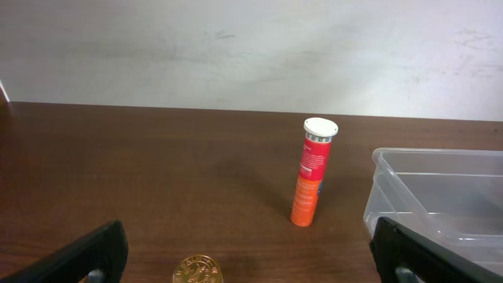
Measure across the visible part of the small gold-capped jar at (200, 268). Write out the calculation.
Physical size ≈ 3.6 cm
Edges: (175, 268), (219, 268)
Apparent size = 219 − 175 = 44 px
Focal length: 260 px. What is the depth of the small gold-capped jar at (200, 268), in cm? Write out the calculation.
Depth = focal length × physical size / apparent size = 260 × 3.6 / 44 = 21.3 cm
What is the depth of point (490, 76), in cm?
59.7
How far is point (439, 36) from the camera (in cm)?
55.2
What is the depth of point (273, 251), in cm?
28.5
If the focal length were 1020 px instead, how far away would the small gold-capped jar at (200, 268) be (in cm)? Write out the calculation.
Depth = focal length × physical size / apparent size = 1020 × 3.6 / 44 = 83.5 cm
